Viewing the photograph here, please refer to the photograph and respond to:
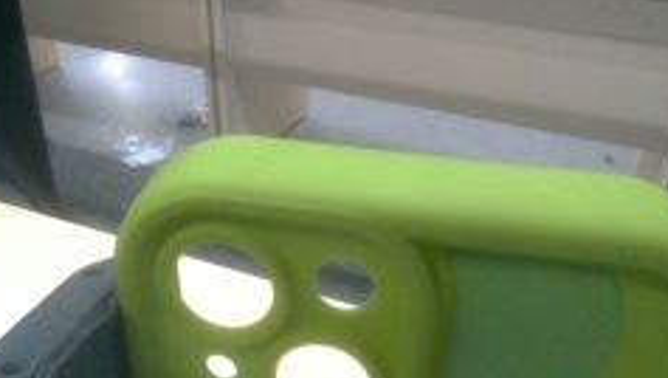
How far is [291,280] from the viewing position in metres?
0.08

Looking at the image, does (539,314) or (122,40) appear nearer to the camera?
(539,314)

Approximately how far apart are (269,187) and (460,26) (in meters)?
1.47

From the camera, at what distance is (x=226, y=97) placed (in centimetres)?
177.6

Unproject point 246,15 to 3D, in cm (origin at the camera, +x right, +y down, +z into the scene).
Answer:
(-22.8, -44.8, 163.7)

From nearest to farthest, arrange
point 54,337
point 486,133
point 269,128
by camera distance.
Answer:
point 54,337 → point 269,128 → point 486,133

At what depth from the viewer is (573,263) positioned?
0.230ft

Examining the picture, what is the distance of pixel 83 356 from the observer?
0.235ft

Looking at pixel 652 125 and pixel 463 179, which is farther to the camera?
pixel 652 125

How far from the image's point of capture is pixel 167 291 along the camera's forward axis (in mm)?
80

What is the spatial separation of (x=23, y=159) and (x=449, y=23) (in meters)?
1.04

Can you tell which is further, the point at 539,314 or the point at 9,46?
the point at 9,46

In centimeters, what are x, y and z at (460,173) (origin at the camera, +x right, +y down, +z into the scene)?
(1.6, -0.2, 7.7)

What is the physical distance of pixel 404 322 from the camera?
7.4cm

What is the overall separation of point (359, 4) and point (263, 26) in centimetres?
27.3

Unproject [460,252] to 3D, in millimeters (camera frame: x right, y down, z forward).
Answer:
(15, 8, 72)

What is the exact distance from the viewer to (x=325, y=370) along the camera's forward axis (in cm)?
32.8

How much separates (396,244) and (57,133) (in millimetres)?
2257

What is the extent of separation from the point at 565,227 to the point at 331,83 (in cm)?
161.0

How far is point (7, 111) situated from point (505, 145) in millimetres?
1568

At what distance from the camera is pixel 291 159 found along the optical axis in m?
0.08

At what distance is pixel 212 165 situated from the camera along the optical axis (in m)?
0.08

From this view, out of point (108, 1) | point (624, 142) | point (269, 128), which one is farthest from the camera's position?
point (269, 128)
